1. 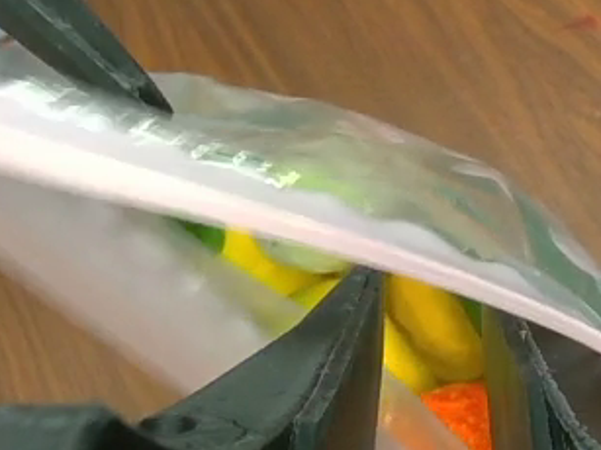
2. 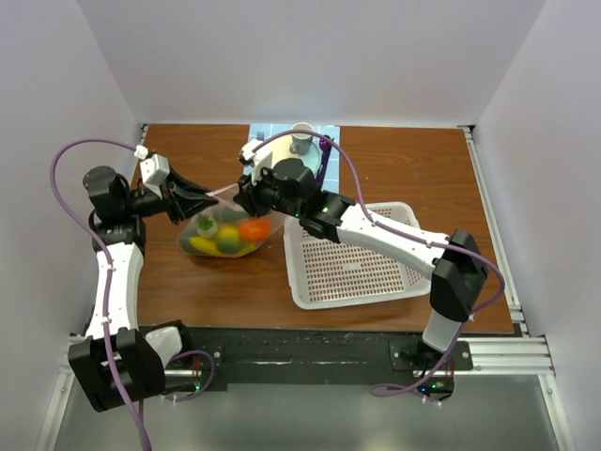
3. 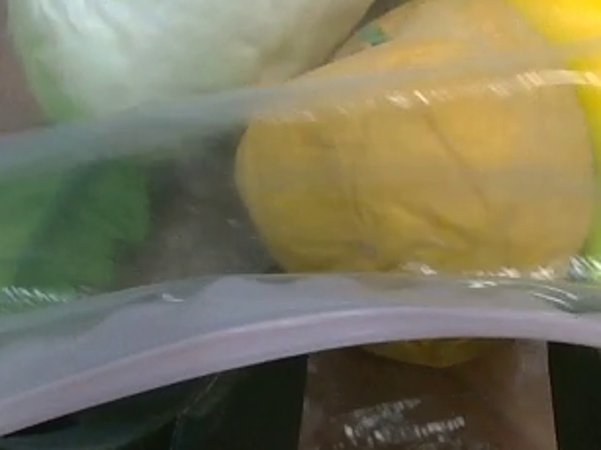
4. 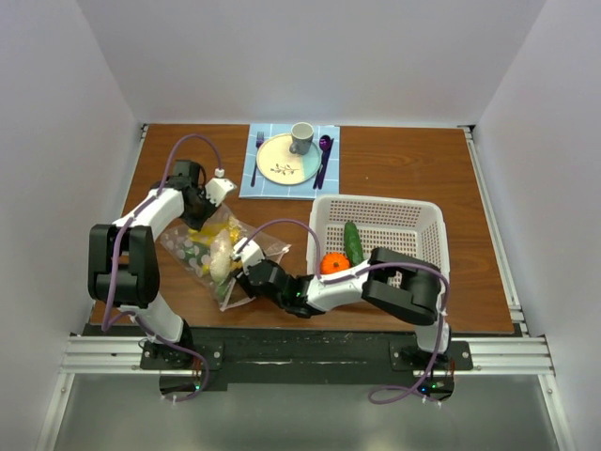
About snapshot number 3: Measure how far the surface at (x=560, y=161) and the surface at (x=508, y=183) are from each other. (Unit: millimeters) 11 millimetres
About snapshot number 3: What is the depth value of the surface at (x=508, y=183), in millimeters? 115 millimetres
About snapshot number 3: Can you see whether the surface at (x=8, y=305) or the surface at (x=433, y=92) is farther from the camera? the surface at (x=8, y=305)
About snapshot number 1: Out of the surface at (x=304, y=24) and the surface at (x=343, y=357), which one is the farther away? the surface at (x=304, y=24)
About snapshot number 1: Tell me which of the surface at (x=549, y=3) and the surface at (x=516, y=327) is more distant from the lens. the surface at (x=549, y=3)
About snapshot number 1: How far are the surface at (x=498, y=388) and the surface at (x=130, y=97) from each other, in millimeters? 72 millimetres
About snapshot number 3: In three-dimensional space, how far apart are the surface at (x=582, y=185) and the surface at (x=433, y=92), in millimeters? 29 millimetres
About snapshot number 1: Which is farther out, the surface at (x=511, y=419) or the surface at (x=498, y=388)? the surface at (x=498, y=388)
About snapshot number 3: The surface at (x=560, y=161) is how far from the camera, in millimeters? 118 millimetres
